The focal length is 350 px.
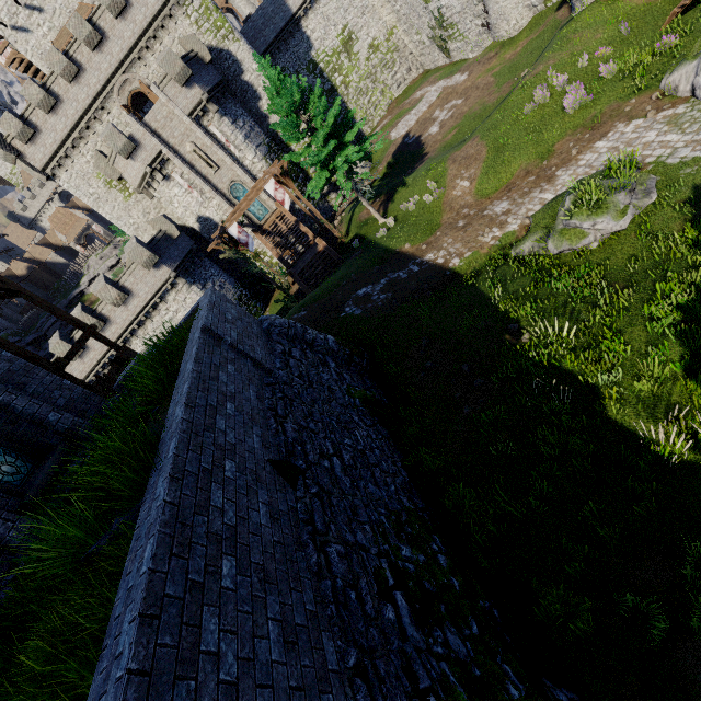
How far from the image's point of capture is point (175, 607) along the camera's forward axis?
9.82ft

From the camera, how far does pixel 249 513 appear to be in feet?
14.8

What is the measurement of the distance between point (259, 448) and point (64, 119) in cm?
3695

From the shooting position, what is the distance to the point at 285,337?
37.3ft

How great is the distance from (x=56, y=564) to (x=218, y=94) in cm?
3482

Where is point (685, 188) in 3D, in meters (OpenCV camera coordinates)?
(10.08, -4.87, 10.56)

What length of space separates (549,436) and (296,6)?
47.1m

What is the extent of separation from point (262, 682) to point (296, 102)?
23831 millimetres

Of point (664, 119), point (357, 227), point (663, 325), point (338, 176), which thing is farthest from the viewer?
point (357, 227)

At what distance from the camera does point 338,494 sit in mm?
6270

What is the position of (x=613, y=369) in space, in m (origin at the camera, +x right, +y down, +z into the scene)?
(6.11, 0.44, 8.12)

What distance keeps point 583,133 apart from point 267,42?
1398 inches

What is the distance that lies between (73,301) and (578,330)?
73554 millimetres

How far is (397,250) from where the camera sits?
19.5 meters

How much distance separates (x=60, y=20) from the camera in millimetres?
33312

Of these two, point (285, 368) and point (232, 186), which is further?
point (232, 186)

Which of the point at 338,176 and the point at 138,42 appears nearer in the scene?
the point at 338,176

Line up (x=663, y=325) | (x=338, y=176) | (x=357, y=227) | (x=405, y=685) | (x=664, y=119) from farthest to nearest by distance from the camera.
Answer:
(x=357, y=227)
(x=338, y=176)
(x=664, y=119)
(x=663, y=325)
(x=405, y=685)

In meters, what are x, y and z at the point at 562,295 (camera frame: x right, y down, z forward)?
(6.48, -1.69, 10.72)

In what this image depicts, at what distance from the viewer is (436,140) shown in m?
27.3

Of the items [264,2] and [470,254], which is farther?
[264,2]

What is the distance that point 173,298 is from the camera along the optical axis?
29.6 metres

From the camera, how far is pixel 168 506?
146 inches
